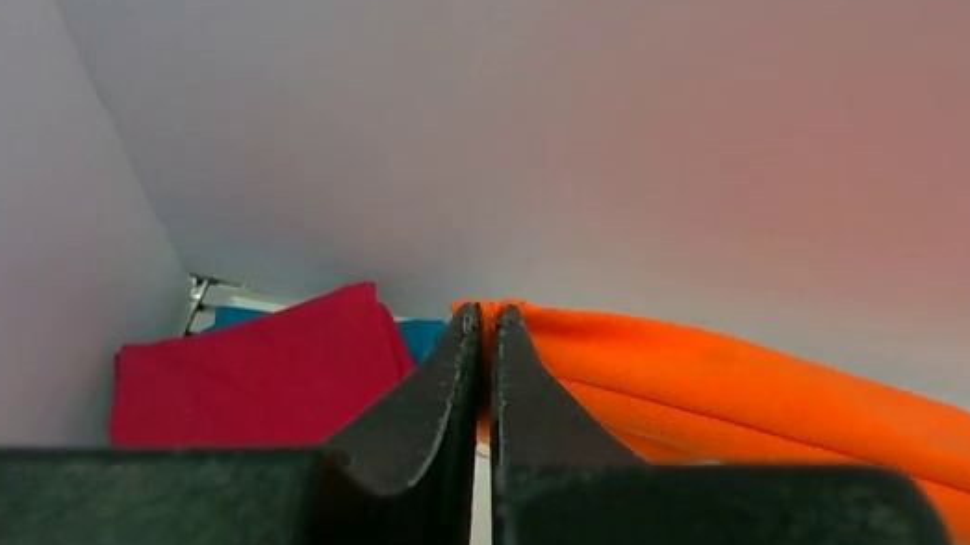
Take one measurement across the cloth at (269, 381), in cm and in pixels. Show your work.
Real size ≈ 22.7 cm
Edge pixels: (110, 425), (403, 345)
Size in the image = √((403 - 110)² + (425 - 345)²) = 304 px
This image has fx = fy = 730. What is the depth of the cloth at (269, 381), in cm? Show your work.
Distance from the camera = focal length × real size / size in the image = 730 × 22.7 / 304 = 54.5 cm
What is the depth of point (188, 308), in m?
0.67
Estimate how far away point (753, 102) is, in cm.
42.6
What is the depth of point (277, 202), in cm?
57.1
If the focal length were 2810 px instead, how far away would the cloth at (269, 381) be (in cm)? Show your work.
Distance from the camera = focal length × real size / size in the image = 2810 × 22.7 / 304 = 209.8 cm
